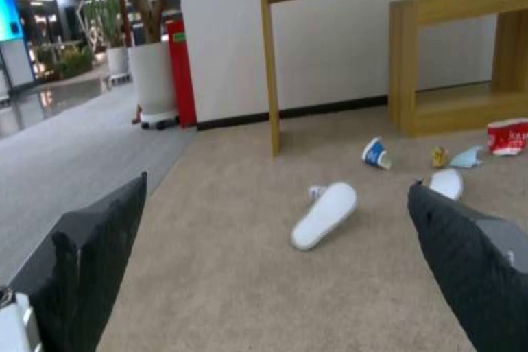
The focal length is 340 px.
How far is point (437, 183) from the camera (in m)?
1.091
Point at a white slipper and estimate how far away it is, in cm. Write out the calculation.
Position in the image: (336, 204)
Edges: (296, 247), (351, 187)
Apparent span = √((351 − 296)² + (247 − 187)²) = 81 px
Physical span ≈ 23.5 cm
Distance from the camera = focal length × physical span ÷ apparent span = 340 × 23.5 ÷ 81 = 98.6 cm
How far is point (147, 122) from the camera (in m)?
2.487
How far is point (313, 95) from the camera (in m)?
2.137
